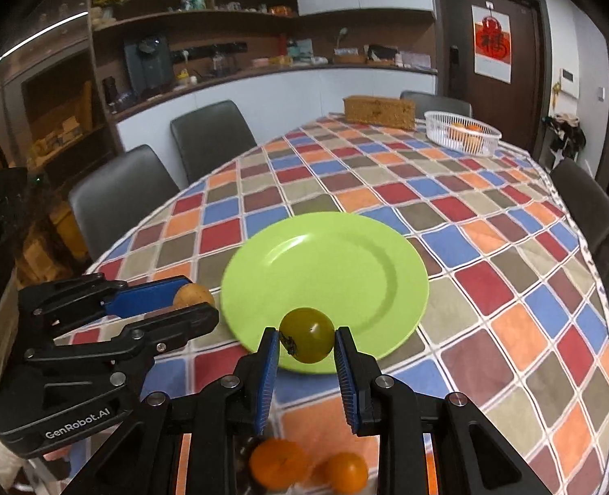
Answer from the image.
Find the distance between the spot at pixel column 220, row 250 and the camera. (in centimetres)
33.9 centimetres
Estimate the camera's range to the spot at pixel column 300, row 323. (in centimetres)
11.2 centimetres
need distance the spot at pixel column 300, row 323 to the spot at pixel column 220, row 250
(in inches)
10.1 inches
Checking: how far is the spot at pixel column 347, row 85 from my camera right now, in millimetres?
1618 millimetres
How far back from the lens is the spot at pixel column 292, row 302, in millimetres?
252 millimetres
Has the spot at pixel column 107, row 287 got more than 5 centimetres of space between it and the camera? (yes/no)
Yes
